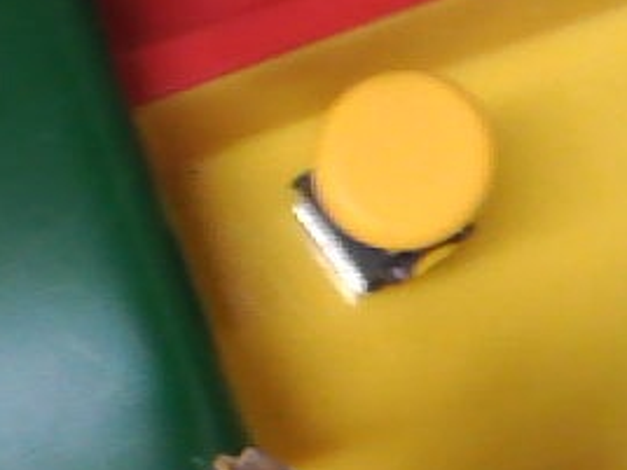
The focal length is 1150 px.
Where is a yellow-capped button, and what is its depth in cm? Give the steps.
Position in the image: (403, 167)
Edge pixels: (384, 249), (425, 74)
Apparent span = sqrt((425 - 384)^2 + (249 - 74)^2) = 180 px
Real span ≈ 3.8 cm
Distance from the camera = focal length * real span / apparent span = 1150 * 3.8 / 180 = 24.3 cm
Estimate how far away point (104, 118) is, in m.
0.255
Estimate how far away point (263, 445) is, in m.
0.314
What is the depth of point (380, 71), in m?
0.311
